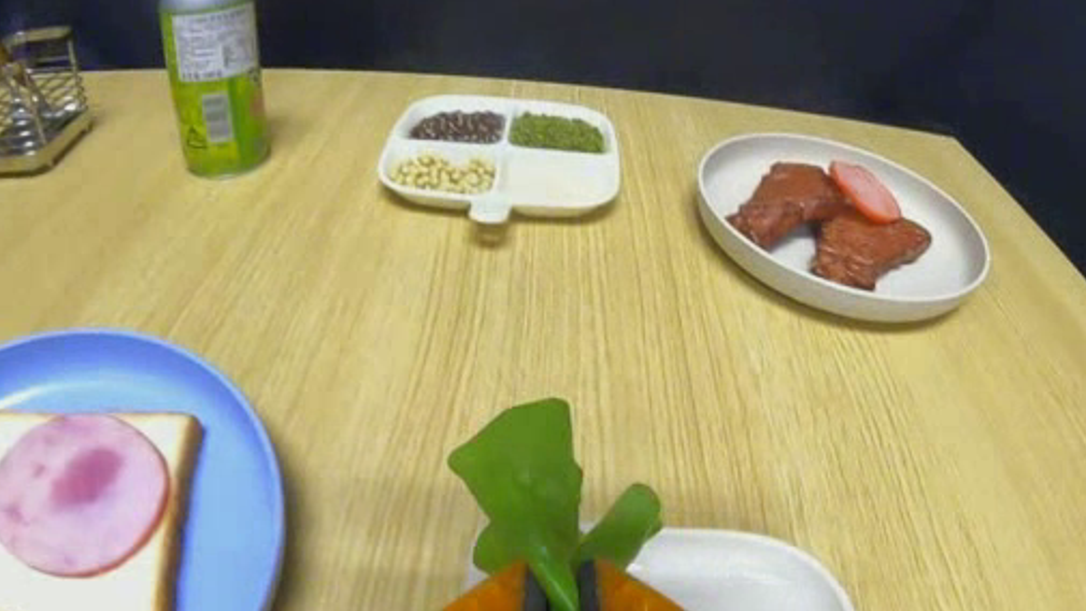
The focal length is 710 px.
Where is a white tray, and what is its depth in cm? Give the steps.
Position in the image: (551, 181)
Edge pixels: (379, 160), (618, 160)
Size in pixels = 618 - 379 = 239 px
Physical size ≈ 16.3 cm
Distance from the camera = focal length · physical size / size in pixels = 710 · 16.3 / 239 = 48.4 cm
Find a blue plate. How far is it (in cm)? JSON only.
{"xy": [82, 368], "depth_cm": 25.6}
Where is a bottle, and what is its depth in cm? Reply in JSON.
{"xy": [207, 9], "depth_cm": 36.3}
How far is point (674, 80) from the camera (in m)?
0.685
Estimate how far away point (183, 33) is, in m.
0.367
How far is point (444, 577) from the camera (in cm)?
22.6
